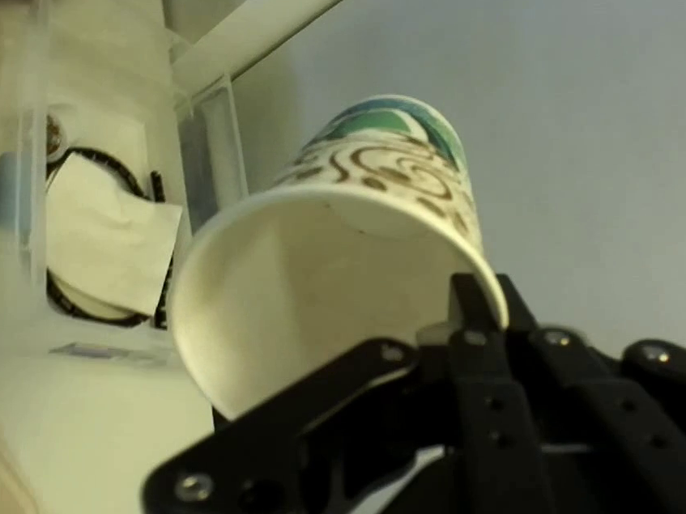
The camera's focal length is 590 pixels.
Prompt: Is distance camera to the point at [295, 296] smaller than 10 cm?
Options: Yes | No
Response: No

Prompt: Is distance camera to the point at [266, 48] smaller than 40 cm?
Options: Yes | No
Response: No

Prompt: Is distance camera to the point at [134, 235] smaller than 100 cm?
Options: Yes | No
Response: Yes

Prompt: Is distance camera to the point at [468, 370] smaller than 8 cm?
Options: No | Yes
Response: No

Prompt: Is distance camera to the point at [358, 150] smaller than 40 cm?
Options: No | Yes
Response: Yes

